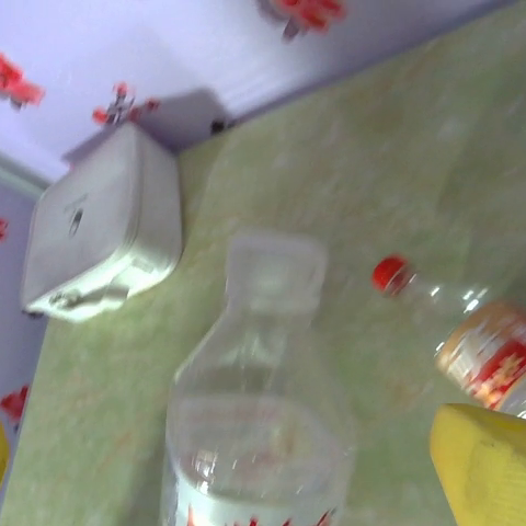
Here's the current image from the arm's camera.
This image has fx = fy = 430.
Please say if the white-and-red labelled bottle at pixel 487,344 is on the left or right of the tool.
=> For the white-and-red labelled bottle at pixel 487,344, it's right.
In this wrist-cam shot, is the red cap on the left or the right side of the fingers?
=> Should be right.
Give me the depth of the white-and-red labelled bottle at pixel 487,344.
=> Somewhere near 25.9 centimeters.
9.5 centimeters forward along the gripper axis — would that still leave it short of the red cap? Write 1 for yes and 0 for no.
=> 1
